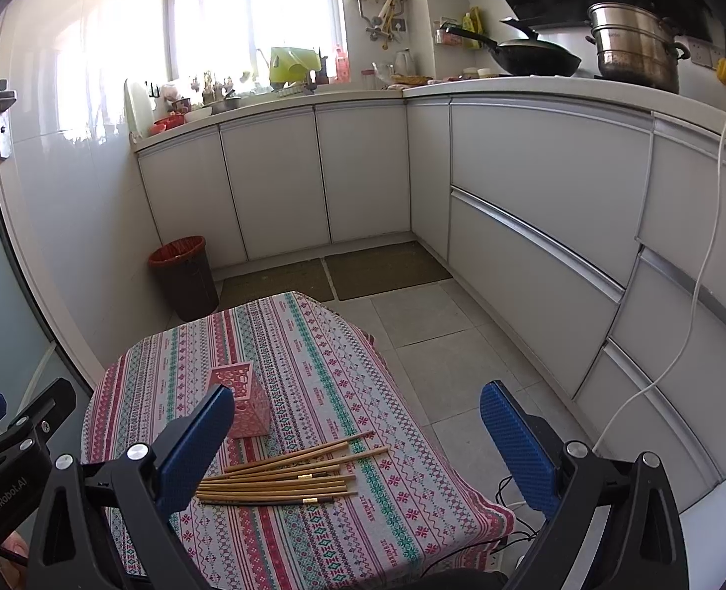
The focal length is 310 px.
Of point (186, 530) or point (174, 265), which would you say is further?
point (174, 265)

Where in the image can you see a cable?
[529,537]

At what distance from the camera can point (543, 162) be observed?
0.558m

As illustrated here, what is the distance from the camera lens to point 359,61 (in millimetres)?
1420

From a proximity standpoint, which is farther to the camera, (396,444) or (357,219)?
(357,219)

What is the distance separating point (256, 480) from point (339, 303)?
0.847 m

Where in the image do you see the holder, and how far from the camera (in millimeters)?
[244, 405], 385 millimeters

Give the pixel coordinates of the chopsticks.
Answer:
(284,477)

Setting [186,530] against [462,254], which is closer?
[186,530]

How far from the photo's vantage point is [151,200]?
1.075 m

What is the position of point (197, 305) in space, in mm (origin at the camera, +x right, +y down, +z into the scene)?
(-686, 41, 1135)

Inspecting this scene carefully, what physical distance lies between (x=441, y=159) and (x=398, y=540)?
112.1 cm

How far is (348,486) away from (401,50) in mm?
2013

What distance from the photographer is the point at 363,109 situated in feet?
3.713

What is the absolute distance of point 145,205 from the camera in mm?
1046

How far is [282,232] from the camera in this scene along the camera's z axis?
1351mm

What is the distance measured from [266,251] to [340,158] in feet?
1.799

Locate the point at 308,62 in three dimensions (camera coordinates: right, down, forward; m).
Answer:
(-0.264, -1.164, 1.186)

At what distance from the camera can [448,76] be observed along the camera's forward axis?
1291 mm

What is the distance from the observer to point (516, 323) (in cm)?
81.8
